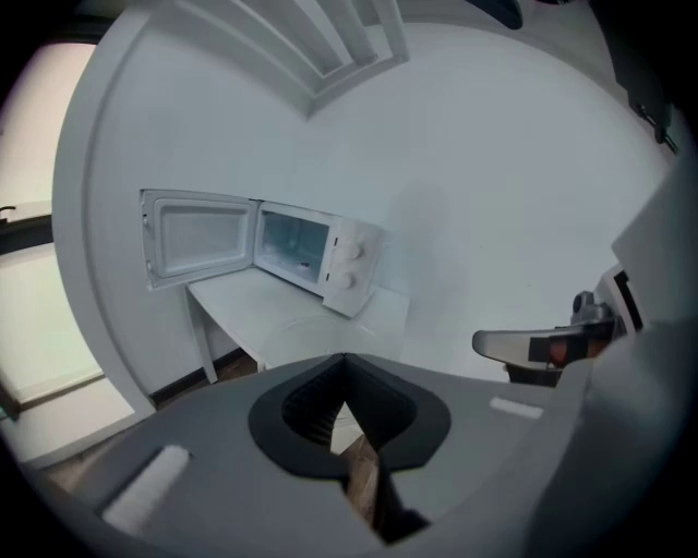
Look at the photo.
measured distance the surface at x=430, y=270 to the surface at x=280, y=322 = 592 millimeters
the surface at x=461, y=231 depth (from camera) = 564 millimeters
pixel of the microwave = x=333, y=261
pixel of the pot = not in the image
